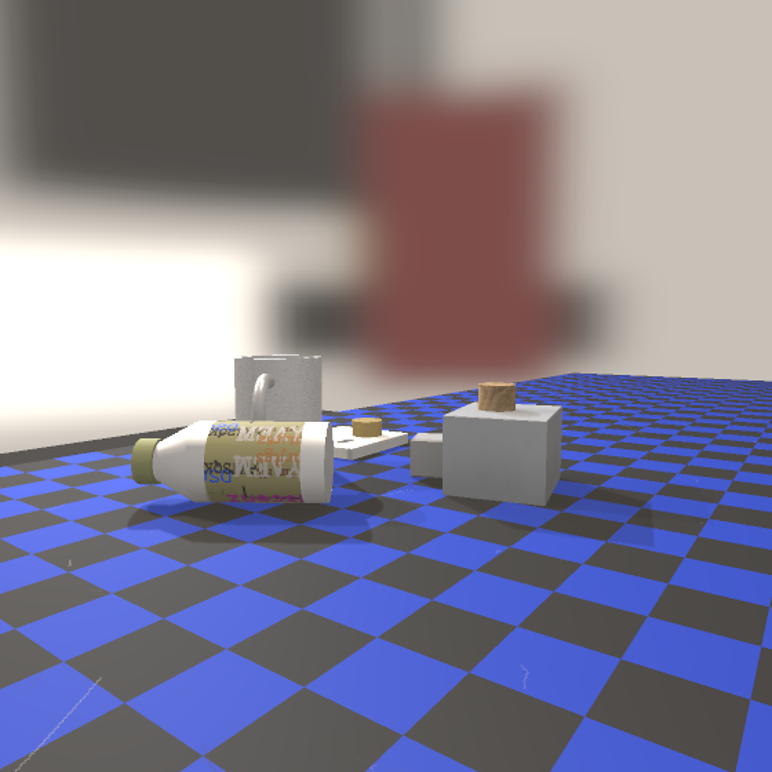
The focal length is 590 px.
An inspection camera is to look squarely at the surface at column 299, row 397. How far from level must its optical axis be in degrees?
0 degrees.
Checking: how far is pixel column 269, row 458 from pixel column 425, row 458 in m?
0.136 m.
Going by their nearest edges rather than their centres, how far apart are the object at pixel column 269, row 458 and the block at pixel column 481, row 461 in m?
0.076 m.
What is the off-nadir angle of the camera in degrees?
85 degrees.
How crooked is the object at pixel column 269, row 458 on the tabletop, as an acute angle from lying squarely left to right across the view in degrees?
1 degree.
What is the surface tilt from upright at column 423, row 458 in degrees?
0 degrees.
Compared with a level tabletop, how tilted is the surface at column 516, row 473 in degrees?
90 degrees.
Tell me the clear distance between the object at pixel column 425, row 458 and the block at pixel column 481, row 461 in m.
0.009 m.
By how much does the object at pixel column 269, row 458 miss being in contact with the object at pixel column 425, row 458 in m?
0.068 m.
